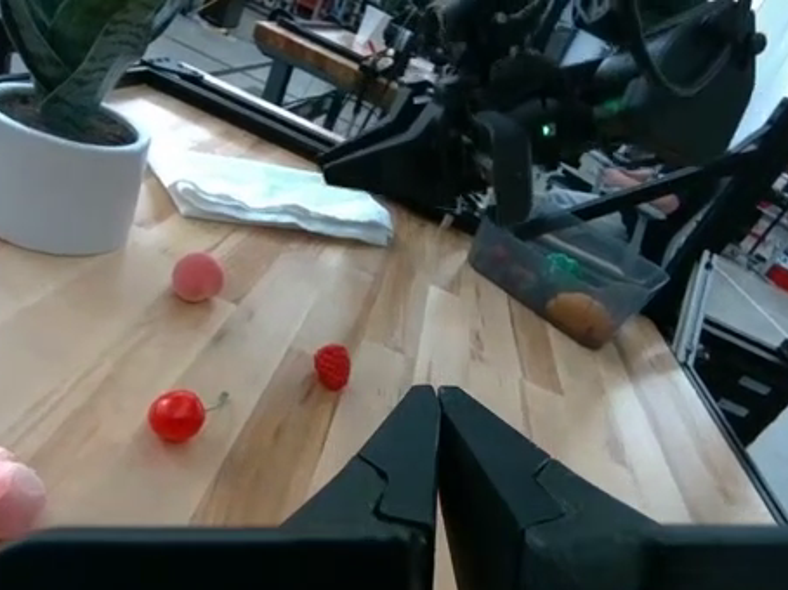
To put a marker next to the red berry at (330, 358) on the side farthest from the red cherry at (176, 415), should it go on the right or left of the red berry at (330, 358) in the photo? Right
If the red cherry at (176, 415) stays put and the red berry at (330, 358) is nudged sideways toward it, is the red berry at (330, 358) nudged right or left? Left
